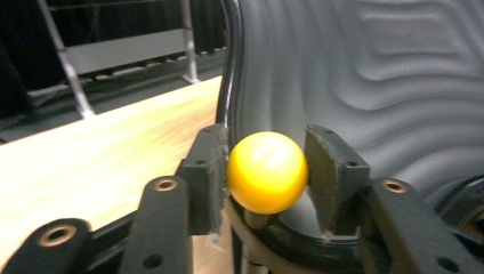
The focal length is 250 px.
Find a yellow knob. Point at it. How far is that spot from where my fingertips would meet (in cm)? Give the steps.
Where the fingertips would meet: pixel (264, 151), depth ~ 11.2 cm
Yellow knob: pixel (267, 171), depth ~ 8.7 cm
Ahead = object depth - fingertip depth = 8.7 - 11.2 = -2.5 cm
Right of the fingertips ~ -0.1 cm
Down from the fingertips ~ 0.6 cm
Distance = sqrt(ahead**2 + right**2 + down**2) = sqrt((-2.5)**2 + (-0.1)**2 + 0.6**2) = 2.6 cm
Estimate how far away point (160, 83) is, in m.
1.88
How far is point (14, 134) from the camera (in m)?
1.28
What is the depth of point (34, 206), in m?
0.24
